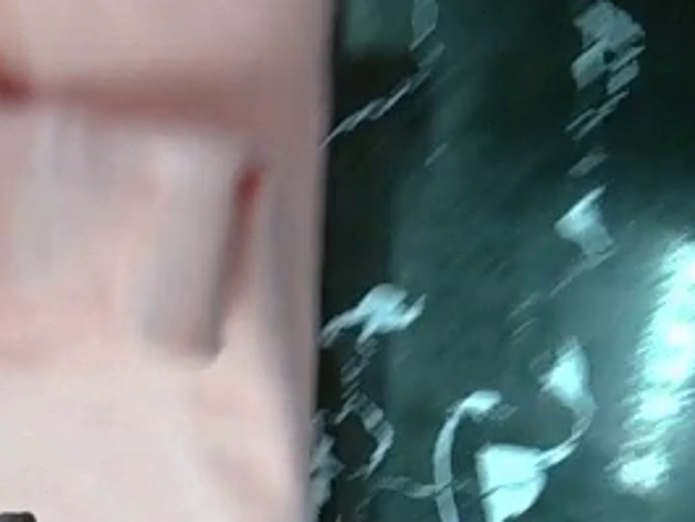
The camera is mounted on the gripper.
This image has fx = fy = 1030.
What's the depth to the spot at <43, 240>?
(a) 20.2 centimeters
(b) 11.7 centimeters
(a) 20.2 centimeters
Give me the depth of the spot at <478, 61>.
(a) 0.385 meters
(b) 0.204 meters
(b) 0.204 meters
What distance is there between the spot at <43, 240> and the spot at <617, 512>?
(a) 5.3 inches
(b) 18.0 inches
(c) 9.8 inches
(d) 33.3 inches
(a) 5.3 inches
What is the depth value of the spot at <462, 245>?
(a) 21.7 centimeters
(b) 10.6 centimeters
(a) 21.7 centimeters
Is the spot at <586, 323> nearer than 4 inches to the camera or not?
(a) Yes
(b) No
(b) No
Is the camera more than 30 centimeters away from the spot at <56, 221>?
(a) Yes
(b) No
(b) No
